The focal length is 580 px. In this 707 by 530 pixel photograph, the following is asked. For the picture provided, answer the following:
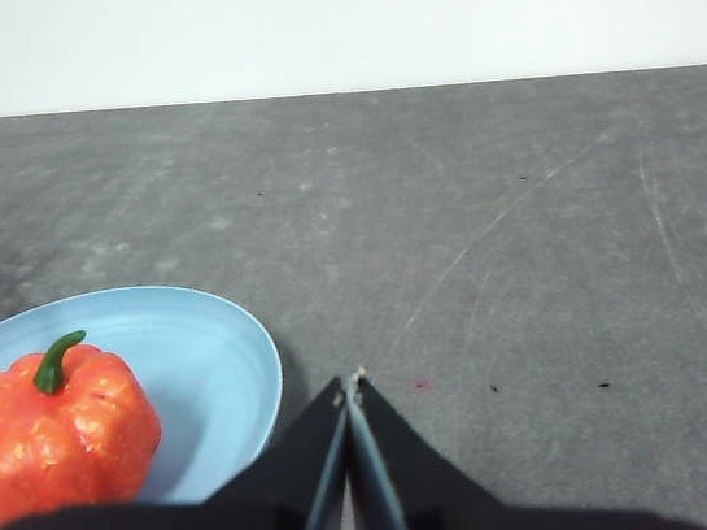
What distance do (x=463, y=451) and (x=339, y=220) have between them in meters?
0.23

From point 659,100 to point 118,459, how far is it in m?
0.61

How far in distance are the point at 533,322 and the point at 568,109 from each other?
36.4 centimetres

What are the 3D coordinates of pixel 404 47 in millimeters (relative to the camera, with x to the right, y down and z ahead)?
(61, -260, 710)

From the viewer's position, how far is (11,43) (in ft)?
2.41

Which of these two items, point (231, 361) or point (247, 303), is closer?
point (231, 361)

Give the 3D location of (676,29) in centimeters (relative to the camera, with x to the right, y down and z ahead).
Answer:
(36.7, -26.8, 67.7)

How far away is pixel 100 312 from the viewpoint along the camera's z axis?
0.34 m

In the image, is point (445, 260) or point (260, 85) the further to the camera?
point (260, 85)

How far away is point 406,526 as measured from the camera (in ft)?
0.24

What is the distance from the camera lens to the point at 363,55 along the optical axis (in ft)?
2.35

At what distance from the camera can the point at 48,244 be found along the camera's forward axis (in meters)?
0.46

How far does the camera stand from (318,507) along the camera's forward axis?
0.08m

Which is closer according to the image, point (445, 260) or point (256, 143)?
point (445, 260)

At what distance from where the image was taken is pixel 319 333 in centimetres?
33.8

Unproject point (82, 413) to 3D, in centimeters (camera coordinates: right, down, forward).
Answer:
(-10.3, 5.7, 22.2)

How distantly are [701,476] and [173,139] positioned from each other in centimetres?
57.4

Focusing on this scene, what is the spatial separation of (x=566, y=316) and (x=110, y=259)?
31.7cm

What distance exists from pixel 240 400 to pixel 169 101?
22.69 inches

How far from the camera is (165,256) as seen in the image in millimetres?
429

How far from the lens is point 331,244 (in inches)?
16.62

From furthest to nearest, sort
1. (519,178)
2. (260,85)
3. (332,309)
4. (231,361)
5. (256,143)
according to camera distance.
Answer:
(260,85)
(256,143)
(519,178)
(332,309)
(231,361)

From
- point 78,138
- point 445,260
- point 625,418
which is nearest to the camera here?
point 625,418
